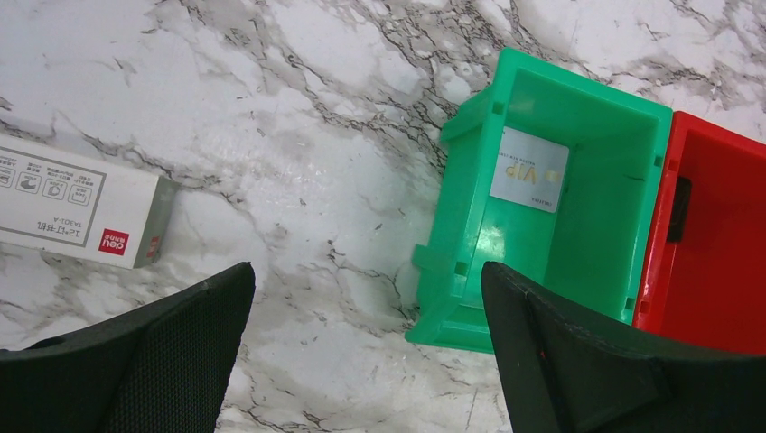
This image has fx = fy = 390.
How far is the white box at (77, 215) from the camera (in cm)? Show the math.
Real size ≈ 5.4 cm
Edge pixels: (69, 256), (90, 158)
Size in pixels = √((90 - 69)² + (256 - 158)²) = 100 px
Depth = focal length × real size / size in pixels = 390 × 5.4 / 100 = 21.1 cm
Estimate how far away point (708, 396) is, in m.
0.050
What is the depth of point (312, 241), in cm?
26.9
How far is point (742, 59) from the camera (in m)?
0.352
